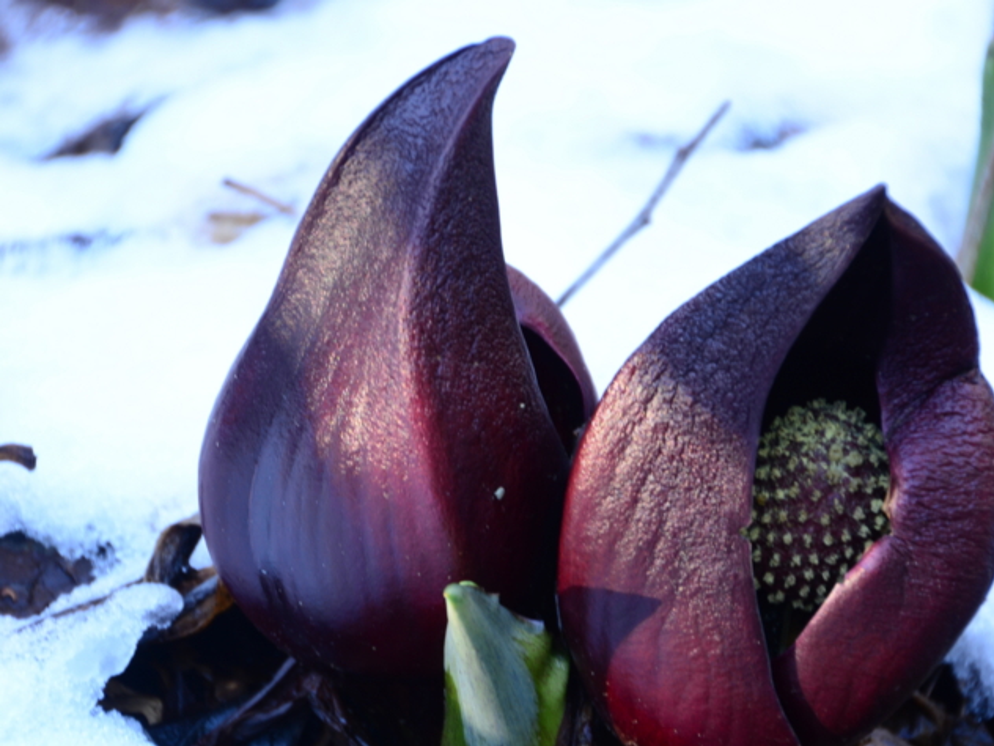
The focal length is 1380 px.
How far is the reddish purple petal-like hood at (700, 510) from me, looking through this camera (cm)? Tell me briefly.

Depth: 21.3 cm.

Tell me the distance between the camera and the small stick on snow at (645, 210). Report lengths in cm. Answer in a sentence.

It's 34.5 cm away.

